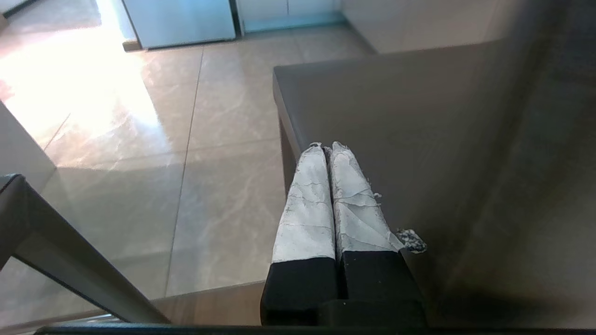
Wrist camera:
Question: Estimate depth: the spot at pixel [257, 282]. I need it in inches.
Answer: 31.8 inches

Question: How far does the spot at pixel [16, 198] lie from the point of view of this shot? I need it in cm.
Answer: 29.5 centimetres

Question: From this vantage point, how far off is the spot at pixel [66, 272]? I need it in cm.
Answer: 36.2 centimetres

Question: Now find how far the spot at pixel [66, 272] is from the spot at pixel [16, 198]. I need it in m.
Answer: 0.117 metres

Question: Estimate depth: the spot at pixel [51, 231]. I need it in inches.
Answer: 13.2 inches

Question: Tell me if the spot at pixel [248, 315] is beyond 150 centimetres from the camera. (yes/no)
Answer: no

